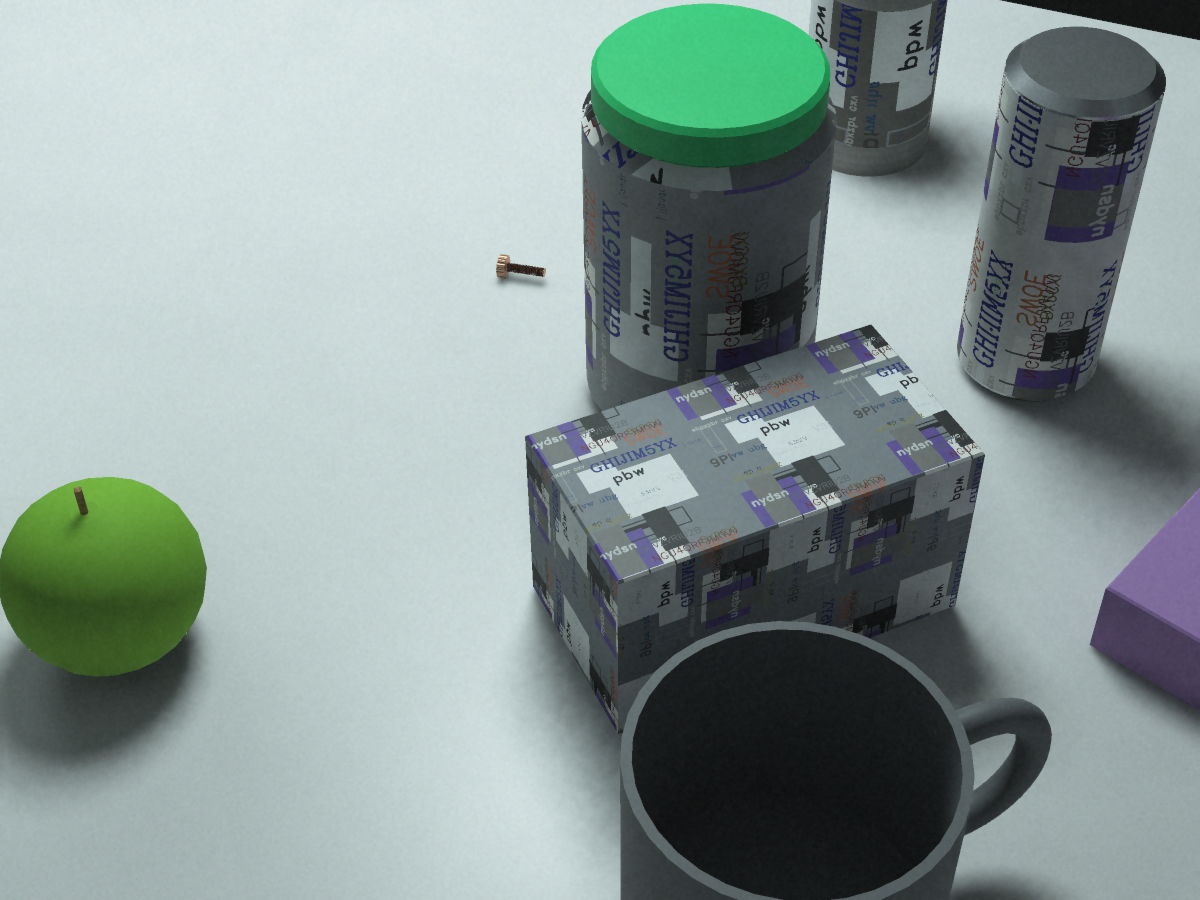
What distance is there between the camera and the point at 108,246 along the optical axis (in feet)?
2.466

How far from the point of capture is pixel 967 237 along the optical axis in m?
0.750

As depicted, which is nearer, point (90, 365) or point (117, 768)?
point (117, 768)

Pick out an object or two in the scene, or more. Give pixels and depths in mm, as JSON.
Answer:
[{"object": "box", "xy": [750, 509], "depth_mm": 539}, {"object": "jar", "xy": [702, 196], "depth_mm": 574}]

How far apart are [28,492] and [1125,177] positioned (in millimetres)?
401

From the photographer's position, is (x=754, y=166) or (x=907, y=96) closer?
(x=754, y=166)

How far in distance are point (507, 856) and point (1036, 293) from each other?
273 millimetres

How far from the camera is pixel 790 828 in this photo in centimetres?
54.0

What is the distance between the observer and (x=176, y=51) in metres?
0.858

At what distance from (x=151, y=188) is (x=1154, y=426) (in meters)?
0.429

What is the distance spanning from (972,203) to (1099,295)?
0.135 metres

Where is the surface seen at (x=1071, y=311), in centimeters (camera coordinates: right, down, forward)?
(16.9, -5.0, 64.3)

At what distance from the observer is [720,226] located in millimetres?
582

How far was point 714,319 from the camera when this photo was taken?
610 millimetres

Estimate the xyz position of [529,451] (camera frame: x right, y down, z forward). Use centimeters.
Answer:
(-2.2, 0.0, 56.4)

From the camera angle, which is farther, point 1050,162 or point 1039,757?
point 1050,162

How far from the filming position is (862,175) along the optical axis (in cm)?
78.1

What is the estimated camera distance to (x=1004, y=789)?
0.517 m
